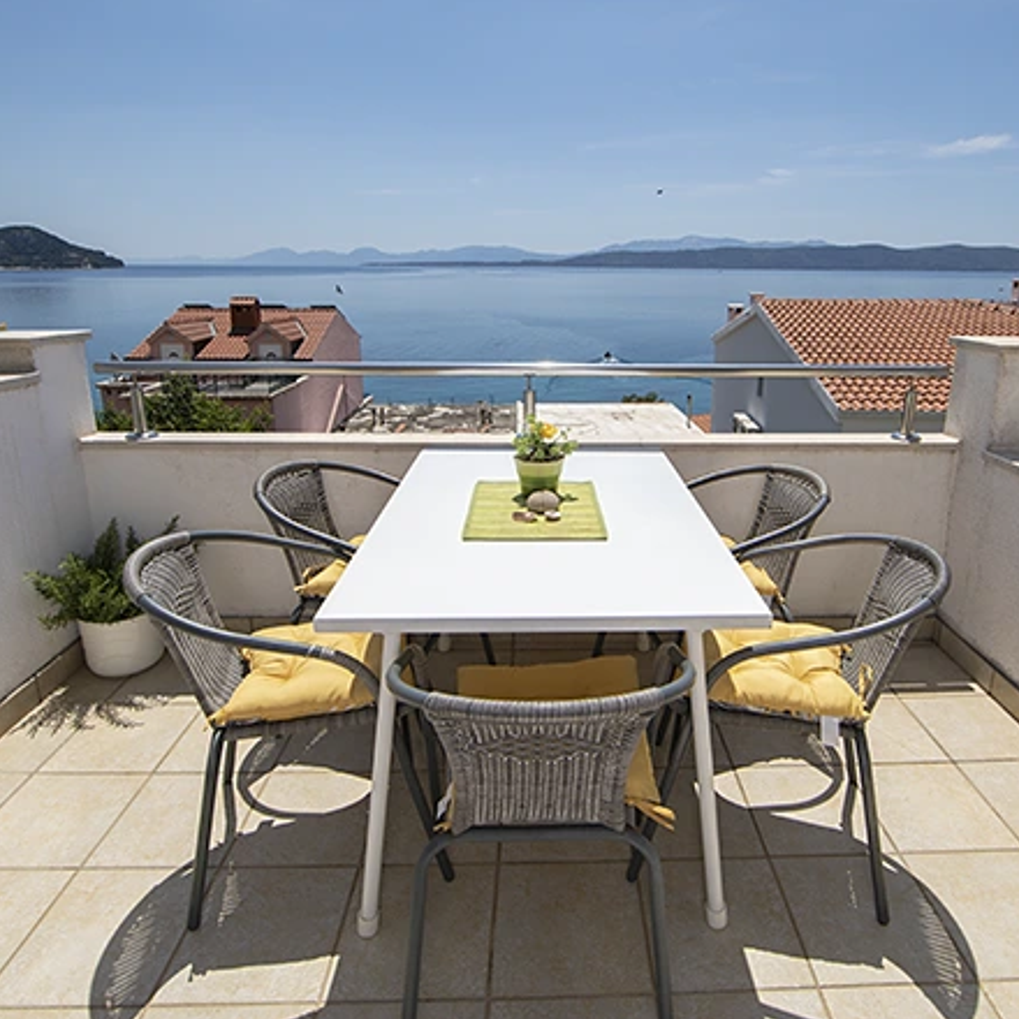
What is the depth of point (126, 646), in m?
2.664
